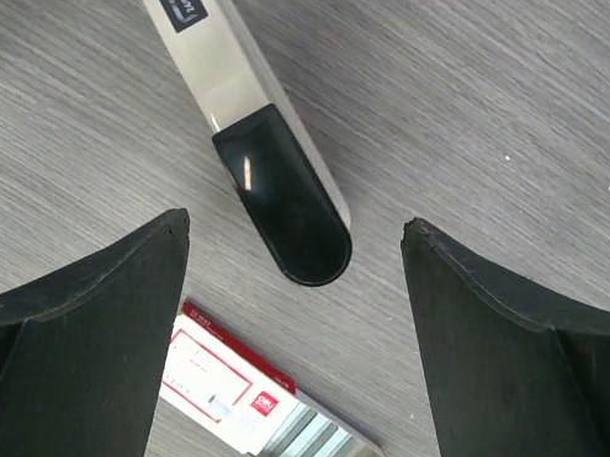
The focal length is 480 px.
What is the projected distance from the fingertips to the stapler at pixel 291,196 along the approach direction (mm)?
~13 millimetres.
